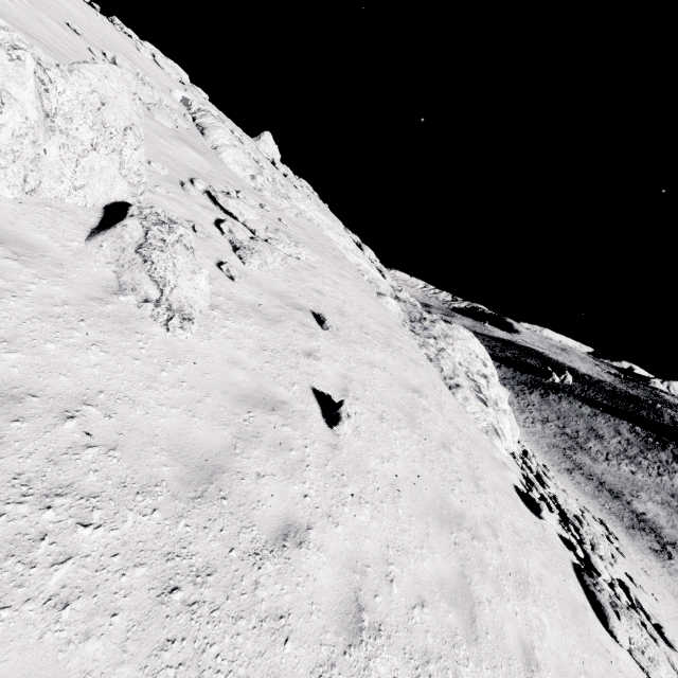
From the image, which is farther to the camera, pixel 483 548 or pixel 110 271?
pixel 483 548

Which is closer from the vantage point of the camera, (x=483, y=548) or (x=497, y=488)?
(x=483, y=548)

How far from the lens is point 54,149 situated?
5.65 meters

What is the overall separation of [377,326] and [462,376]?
17.7ft

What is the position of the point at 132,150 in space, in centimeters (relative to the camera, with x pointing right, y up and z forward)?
(-415, 378, 682)

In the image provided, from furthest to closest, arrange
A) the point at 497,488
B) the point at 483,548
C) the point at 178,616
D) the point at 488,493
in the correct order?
the point at 497,488 → the point at 488,493 → the point at 483,548 → the point at 178,616

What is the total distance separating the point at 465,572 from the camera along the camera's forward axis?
5.51 metres

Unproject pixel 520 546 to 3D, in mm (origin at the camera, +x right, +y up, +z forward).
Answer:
(4145, -4725, 7734)

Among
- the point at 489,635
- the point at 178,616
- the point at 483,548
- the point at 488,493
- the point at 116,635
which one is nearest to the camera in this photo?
the point at 116,635

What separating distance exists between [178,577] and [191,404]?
2041 millimetres

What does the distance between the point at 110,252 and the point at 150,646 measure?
5331 millimetres

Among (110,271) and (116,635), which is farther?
(110,271)

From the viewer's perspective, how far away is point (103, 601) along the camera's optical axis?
2555 mm

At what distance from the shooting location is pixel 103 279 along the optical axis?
5.20 meters

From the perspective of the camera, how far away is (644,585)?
19.3 meters

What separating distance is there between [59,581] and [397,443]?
5821 millimetres

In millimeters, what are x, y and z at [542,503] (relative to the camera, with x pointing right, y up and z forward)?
(6307, -5095, 10484)

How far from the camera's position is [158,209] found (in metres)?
6.46

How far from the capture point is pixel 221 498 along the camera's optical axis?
378cm

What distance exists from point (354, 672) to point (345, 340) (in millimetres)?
7161

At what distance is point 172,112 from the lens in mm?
15133

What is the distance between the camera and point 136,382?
4.22 meters

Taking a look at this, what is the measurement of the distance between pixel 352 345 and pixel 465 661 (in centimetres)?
680
